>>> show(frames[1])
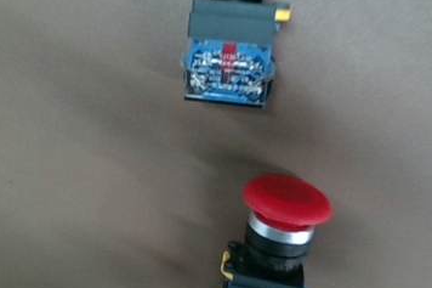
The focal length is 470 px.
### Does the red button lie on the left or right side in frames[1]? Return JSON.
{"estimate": "right"}

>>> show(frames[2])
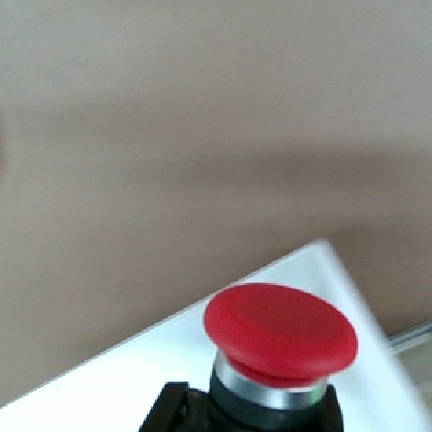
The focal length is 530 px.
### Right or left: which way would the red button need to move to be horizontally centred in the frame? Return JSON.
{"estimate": "left"}

